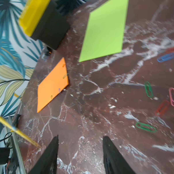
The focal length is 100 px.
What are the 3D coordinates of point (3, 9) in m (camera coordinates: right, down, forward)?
(-0.501, -0.435, 0.544)

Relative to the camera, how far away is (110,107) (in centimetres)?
22.3

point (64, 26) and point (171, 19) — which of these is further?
point (64, 26)

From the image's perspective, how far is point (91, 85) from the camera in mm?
277

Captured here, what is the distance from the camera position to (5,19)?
55.9 centimetres

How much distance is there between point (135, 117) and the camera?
18.6 cm

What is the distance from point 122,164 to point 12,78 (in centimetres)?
79.4

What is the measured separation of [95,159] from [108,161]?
15.2 cm

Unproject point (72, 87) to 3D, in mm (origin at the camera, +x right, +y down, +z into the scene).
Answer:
(-50, 1, 327)

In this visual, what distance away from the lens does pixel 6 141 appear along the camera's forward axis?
511 mm

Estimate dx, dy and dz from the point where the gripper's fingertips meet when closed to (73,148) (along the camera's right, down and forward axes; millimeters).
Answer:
(-28, 95, 152)

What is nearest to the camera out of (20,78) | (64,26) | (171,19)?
(171,19)

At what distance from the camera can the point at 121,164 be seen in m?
0.064

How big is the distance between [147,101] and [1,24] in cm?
81.8

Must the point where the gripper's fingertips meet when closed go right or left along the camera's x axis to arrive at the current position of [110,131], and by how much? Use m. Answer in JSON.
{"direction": "right", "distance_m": 0.053}

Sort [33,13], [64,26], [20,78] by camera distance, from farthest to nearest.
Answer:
1. [20,78]
2. [64,26]
3. [33,13]

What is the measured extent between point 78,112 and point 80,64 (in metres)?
0.155

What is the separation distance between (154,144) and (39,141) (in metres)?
0.349

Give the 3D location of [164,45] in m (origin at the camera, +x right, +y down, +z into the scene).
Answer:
(0.146, -0.074, 0.196)

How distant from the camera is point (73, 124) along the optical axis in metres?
0.273

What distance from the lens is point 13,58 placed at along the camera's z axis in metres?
0.624

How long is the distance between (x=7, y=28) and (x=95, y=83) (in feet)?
2.259

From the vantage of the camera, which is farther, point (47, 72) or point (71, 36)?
point (47, 72)

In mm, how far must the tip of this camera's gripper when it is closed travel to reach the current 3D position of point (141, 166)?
130

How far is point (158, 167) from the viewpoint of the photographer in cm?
15.0

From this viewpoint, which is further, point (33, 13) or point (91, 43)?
point (33, 13)

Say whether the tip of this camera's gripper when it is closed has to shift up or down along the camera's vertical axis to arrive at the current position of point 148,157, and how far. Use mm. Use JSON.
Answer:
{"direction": "down", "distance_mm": 51}
